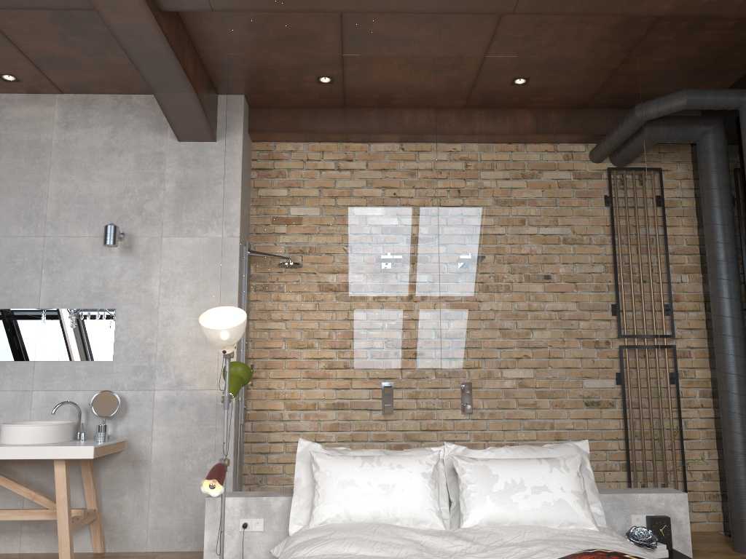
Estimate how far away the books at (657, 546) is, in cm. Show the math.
Endpoints: (630, 543), (665, 544)
Actual size ≈ 19.4 cm
Size in pixels = √((665 − 630)² + (544 − 543)²) = 35 px
Focal length ≈ 650 px
Distance = focal length × actual size / size in pixels = 650 × 19.4 / 35 = 360.3 cm
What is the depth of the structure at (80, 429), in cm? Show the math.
Endpoints: (54, 407), (85, 439)
Actual size ≈ 31.5 cm
Size in pixels = √((85 − 54)² + (439 − 407)²) = 45 px
Distance = focal length × actual size / size in pixels = 650 × 31.5 / 45 = 455.0 cm
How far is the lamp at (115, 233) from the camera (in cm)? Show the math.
Endpoints: (113, 223), (113, 247)
Actual size ≈ 17.2 cm
Size in pixels = 247 − 223 = 24 px
Distance = focal length × actual size / size in pixels = 650 × 17.2 / 24 = 465.8 cm
